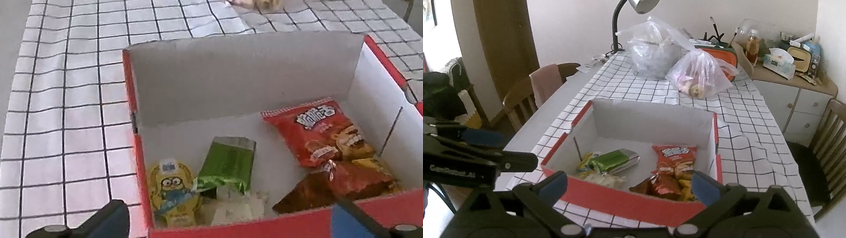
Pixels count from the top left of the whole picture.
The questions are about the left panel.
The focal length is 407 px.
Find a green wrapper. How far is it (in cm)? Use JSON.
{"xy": [226, 165], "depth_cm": 36.3}
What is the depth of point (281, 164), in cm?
43.7
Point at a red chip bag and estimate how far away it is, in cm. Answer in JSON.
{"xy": [314, 130], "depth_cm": 43.3}
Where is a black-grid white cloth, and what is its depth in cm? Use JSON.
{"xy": [73, 83], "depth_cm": 50.2}
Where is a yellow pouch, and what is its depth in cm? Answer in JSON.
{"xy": [170, 190], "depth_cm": 38.5}
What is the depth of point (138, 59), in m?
0.401
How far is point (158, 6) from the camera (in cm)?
67.1
